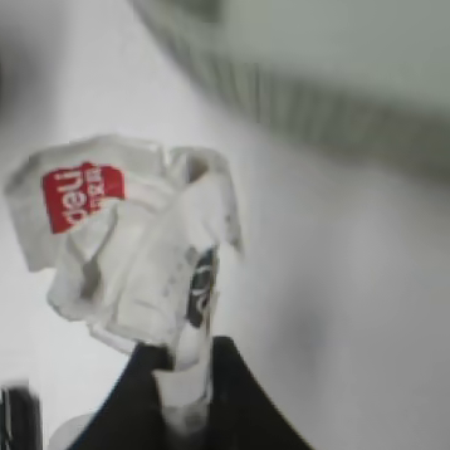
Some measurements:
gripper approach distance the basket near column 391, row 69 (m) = 0.119
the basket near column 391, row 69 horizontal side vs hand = right
